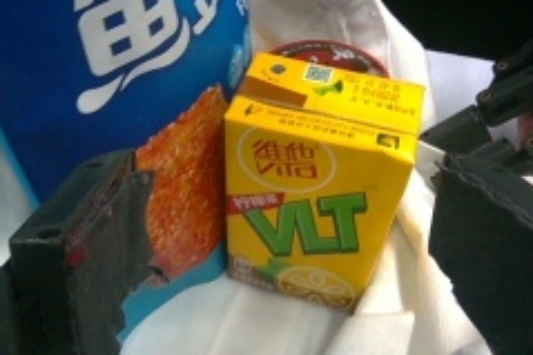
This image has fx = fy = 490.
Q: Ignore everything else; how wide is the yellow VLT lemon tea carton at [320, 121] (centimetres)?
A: roughly 6 cm
